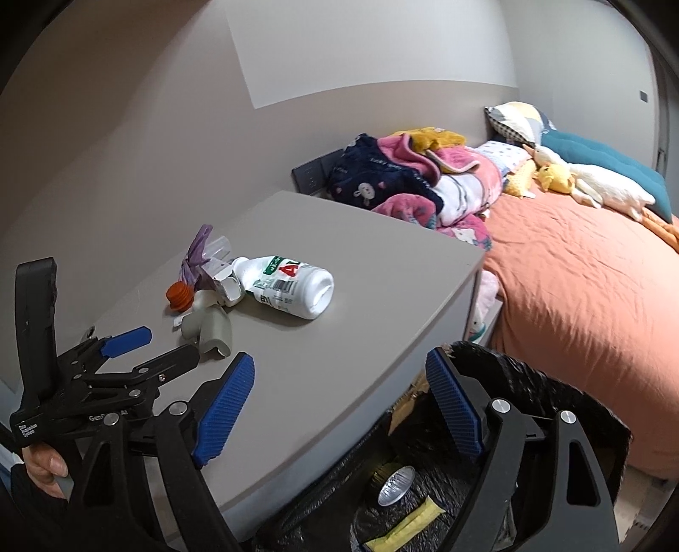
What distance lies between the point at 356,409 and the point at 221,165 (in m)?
0.529

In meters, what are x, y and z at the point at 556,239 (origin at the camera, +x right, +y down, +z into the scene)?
(0.732, -0.160, 0.648)

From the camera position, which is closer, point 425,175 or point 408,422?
point 408,422

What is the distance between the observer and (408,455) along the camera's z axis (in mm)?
355

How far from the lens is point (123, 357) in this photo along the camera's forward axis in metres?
0.287

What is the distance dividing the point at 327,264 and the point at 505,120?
5.200 ft

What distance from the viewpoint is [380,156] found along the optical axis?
0.560 meters

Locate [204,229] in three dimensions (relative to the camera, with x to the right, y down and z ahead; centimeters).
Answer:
(-20.4, -8.5, 34.8)

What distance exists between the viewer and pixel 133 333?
193mm

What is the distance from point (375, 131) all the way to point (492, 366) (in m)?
0.731

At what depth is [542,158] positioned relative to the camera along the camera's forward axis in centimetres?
94.9

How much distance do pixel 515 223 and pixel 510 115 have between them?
0.983 metres

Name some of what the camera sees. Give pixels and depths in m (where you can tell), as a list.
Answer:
- bottle (293,289): 0.254 m
- orange sheet (572,276)
- yellow wrapper (403,527)
- metal can (394,484): 0.309 m
- black-lined bin (530,382): 0.245 m

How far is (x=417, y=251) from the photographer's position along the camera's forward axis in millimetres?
312

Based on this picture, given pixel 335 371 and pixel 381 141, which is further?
pixel 381 141

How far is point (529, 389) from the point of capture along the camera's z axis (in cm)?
24.4

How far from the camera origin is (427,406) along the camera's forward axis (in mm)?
337

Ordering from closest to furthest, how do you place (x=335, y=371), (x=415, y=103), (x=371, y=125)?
(x=335, y=371), (x=371, y=125), (x=415, y=103)
